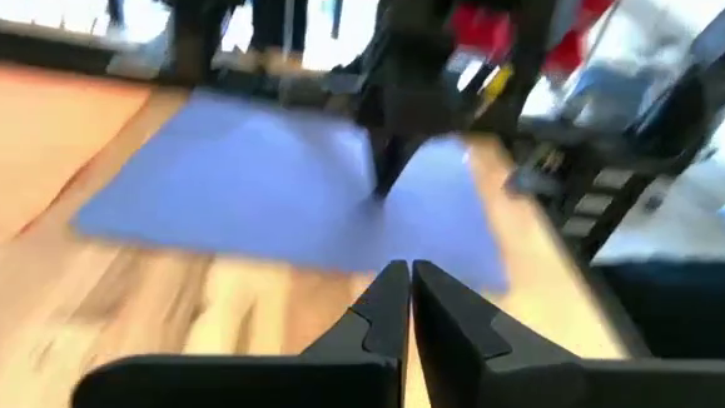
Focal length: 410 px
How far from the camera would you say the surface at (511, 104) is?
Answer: Seen from the camera, the surface at (511, 104) lies at a depth of 49.5cm.
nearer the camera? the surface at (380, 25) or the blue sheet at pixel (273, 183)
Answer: Between the surface at (380, 25) and the blue sheet at pixel (273, 183), the one that comes first in depth is the surface at (380, 25).
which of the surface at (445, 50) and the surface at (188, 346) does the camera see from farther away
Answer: Given the surface at (445, 50) and the surface at (188, 346), the farther one from the lens is the surface at (445, 50).
